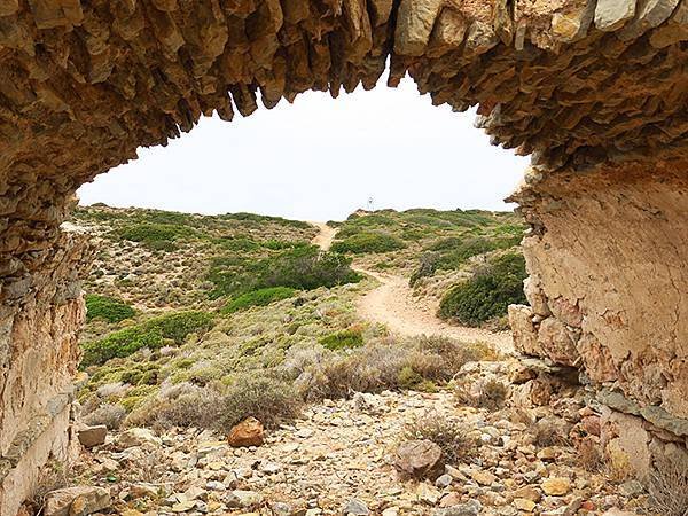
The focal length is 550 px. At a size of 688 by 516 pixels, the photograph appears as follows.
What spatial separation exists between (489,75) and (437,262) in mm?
21240

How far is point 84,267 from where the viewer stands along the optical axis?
6160 millimetres

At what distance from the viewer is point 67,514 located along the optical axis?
189 inches

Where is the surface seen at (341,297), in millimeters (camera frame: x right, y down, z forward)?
(-108, 1495, 20656)

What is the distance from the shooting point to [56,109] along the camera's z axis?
8.64 ft

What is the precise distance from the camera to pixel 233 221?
44969mm

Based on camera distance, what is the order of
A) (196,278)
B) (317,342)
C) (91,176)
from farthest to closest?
(196,278), (317,342), (91,176)

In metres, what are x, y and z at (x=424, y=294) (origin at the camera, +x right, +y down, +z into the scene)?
(2.97, 1.33, 20.08)

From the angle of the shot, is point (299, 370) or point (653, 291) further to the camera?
point (299, 370)

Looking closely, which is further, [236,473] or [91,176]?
[236,473]

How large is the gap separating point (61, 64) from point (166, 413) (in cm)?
727

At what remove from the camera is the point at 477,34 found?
257 centimetres

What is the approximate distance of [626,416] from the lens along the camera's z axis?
541 cm

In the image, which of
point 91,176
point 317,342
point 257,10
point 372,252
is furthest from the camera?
point 372,252

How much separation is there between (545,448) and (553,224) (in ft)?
8.50

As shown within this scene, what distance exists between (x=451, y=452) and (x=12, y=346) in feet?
14.9

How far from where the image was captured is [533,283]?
6910mm

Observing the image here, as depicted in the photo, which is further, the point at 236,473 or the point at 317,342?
the point at 317,342

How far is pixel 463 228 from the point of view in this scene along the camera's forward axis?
4641 centimetres

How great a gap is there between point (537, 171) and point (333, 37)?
9.94 ft

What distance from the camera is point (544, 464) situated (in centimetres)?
602

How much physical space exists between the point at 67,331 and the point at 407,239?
3356 cm

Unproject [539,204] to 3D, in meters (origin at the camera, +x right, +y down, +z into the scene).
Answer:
(2.12, -0.58, 5.92)
